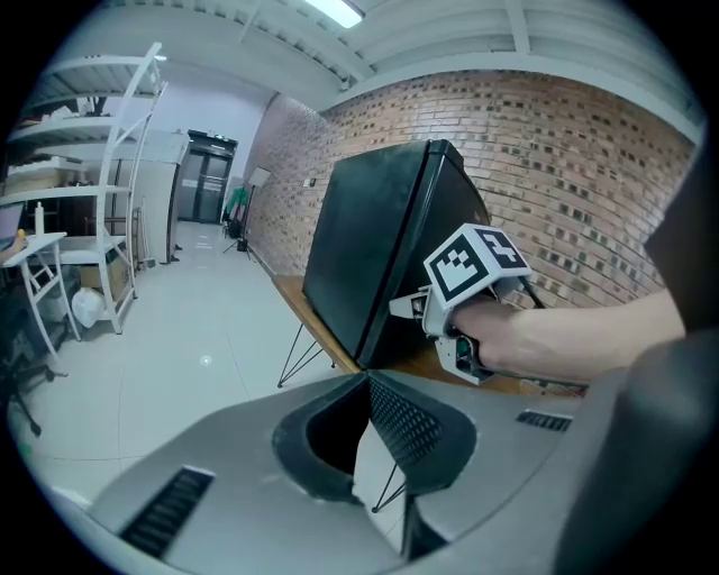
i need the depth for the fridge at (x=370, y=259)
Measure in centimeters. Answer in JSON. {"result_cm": 33.4}
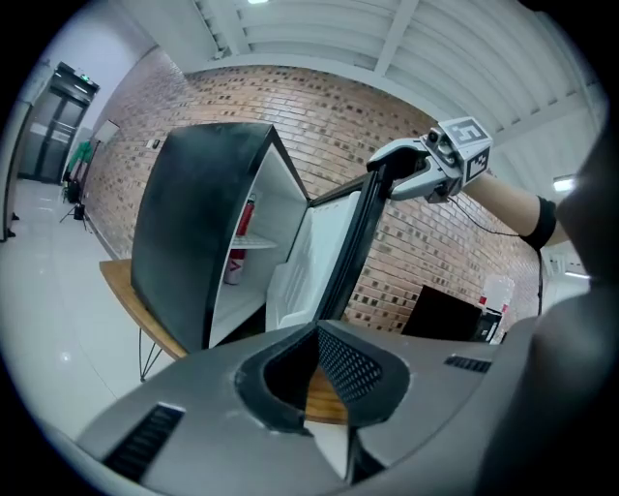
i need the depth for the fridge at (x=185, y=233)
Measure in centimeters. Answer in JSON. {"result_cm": 20.7}
